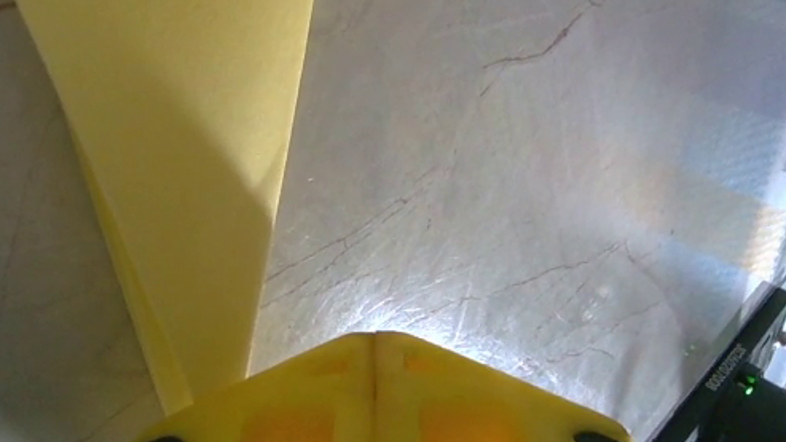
The TCP must translate sideways to align with the paper at (x=172, y=16), by 0.022 metres to the left.
